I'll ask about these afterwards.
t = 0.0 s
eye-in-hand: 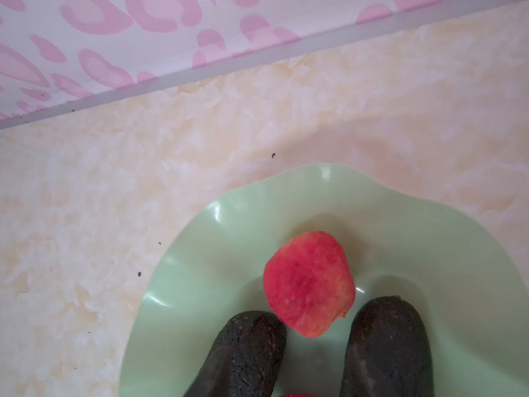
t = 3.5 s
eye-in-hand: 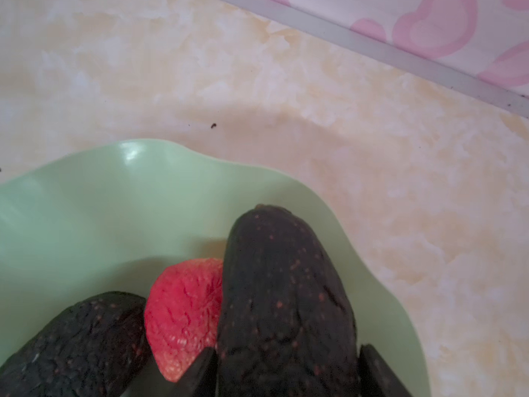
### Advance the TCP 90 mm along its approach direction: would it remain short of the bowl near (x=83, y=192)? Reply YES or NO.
NO.

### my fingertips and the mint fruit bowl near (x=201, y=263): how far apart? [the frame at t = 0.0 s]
94 mm.

